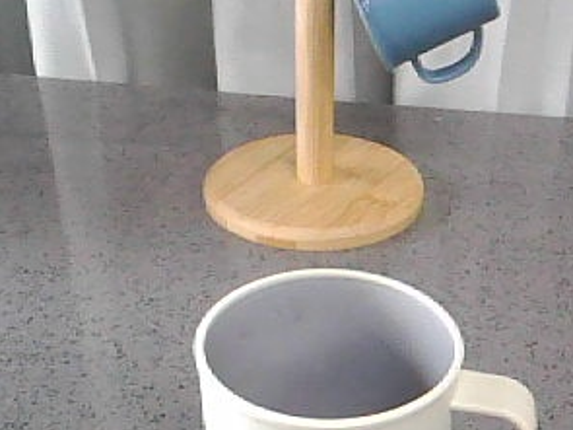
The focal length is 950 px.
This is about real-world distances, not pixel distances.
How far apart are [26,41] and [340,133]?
26.2 centimetres

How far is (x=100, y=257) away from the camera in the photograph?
1.725ft

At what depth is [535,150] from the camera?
64.3 cm

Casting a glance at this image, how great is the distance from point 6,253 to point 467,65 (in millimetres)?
271

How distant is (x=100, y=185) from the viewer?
1.966ft

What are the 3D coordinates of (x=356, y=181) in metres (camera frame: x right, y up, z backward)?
(0.042, 0.020, -0.581)

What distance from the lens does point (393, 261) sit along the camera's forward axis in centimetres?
52.2

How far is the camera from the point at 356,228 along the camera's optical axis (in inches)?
21.02

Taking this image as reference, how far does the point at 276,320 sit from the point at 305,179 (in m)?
0.251

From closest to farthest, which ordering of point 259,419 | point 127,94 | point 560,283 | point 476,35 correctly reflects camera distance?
point 259,419 → point 560,283 → point 476,35 → point 127,94

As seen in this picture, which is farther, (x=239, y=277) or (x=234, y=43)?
(x=234, y=43)

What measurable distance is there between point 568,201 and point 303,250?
0.174 metres

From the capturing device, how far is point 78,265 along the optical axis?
1.706ft

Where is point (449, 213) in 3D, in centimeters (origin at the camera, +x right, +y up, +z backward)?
(9.8, 0.2, -57.0)

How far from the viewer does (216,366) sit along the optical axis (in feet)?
1.008

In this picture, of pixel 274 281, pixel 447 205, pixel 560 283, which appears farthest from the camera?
pixel 447 205

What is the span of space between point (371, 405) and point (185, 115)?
0.382m

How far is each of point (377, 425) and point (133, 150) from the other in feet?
1.340

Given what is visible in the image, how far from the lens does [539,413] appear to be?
0.408m

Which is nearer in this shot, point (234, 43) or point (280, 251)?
point (280, 251)

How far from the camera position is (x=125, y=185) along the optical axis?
23.59 inches

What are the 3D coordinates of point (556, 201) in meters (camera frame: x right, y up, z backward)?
(0.167, 0.009, -0.580)
